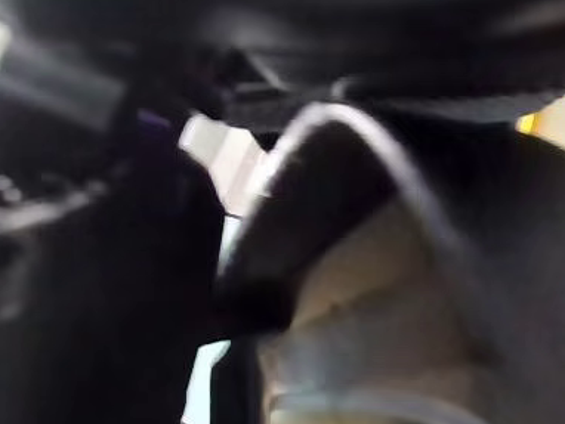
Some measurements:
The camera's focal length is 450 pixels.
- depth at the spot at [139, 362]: 59 millimetres
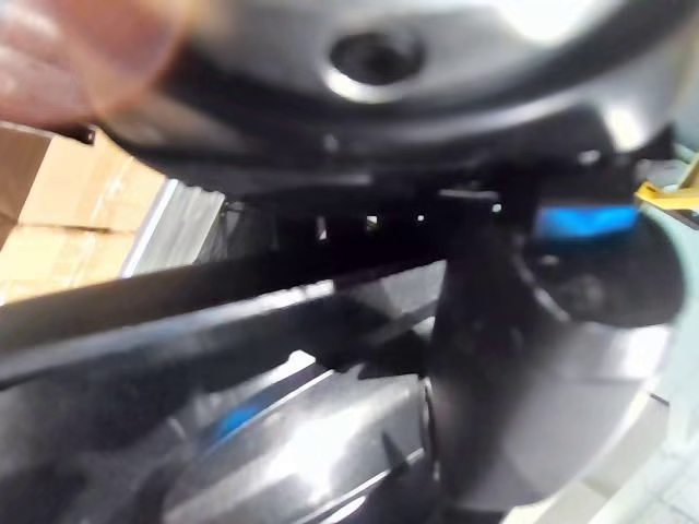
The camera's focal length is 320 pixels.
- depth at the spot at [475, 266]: 57 millimetres
